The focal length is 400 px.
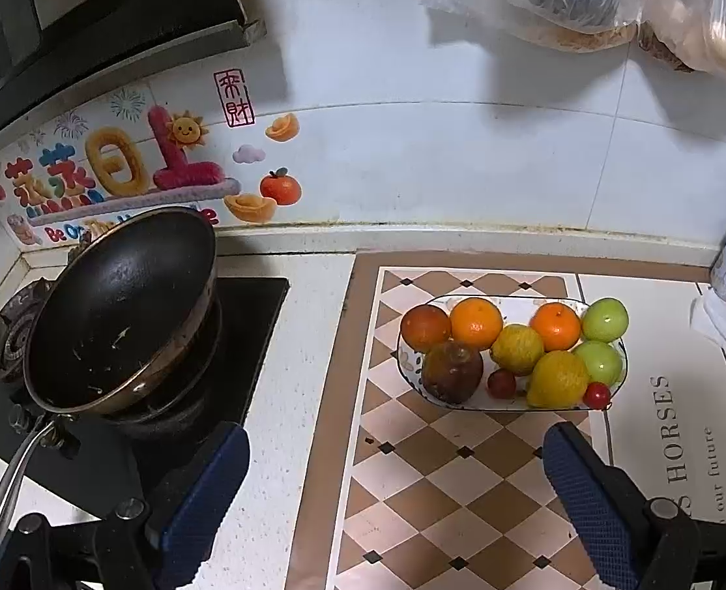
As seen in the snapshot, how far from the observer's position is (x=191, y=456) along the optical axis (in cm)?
41.6

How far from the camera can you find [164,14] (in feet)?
0.925

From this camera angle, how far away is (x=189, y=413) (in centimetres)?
45.3

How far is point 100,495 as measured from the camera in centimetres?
38.8

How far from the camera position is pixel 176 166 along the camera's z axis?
0.540m

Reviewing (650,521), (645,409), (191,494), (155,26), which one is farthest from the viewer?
(645,409)

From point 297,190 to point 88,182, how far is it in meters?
0.404

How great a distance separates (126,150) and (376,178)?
0.397m

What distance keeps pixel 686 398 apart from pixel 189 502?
0.536 metres

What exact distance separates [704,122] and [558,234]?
27.9 cm

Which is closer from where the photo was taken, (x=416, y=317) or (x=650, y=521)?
(x=650, y=521)

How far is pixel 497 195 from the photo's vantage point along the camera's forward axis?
1.665ft

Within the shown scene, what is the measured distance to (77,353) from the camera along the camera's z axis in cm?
45.0

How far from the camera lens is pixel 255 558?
336 mm

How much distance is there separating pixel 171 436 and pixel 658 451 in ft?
1.919

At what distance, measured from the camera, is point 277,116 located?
1.525 feet

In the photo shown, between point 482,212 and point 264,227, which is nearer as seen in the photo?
point 482,212

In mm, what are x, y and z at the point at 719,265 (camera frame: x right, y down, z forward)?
(561, -57, 446)

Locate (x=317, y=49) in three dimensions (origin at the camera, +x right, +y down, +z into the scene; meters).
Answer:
(-0.056, -0.278, 0.390)

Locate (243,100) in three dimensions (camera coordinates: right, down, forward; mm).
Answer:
(-155, -247, 449)

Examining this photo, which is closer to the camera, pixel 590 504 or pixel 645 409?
pixel 590 504

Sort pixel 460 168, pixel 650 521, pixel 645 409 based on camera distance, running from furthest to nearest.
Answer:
1. pixel 460 168
2. pixel 645 409
3. pixel 650 521

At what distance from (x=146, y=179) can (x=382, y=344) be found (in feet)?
1.499
